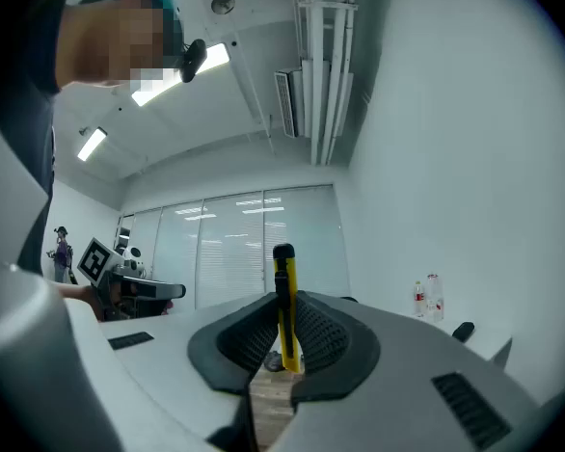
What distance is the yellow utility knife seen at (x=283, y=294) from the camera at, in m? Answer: 0.102 metres or so.
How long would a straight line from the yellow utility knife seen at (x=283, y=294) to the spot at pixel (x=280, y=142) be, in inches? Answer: I'd say 115.0 inches.
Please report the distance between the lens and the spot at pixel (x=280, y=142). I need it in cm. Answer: Its depth is about 252.1 centimetres.
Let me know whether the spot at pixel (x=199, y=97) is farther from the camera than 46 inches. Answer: Yes.
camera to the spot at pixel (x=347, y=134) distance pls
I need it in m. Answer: Looks like 1.918 metres.
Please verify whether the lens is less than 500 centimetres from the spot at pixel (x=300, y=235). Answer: Yes.
